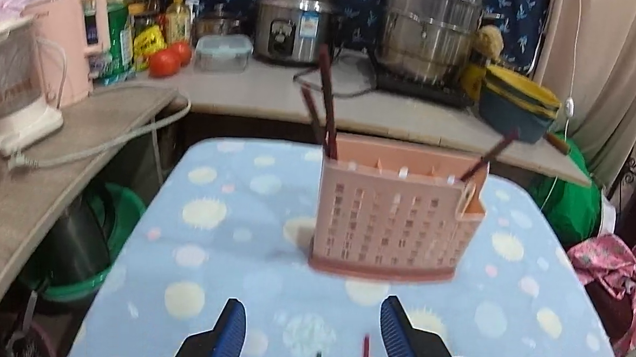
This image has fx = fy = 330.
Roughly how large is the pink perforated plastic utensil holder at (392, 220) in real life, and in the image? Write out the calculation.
Physical span ≈ 16.1 cm
Edges: (390, 281), (408, 143)
Span in the image = sqrt((408 - 390)^2 + (281 - 143)^2) = 139 px
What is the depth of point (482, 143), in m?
0.674
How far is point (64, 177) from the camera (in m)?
0.361
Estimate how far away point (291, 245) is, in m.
0.416
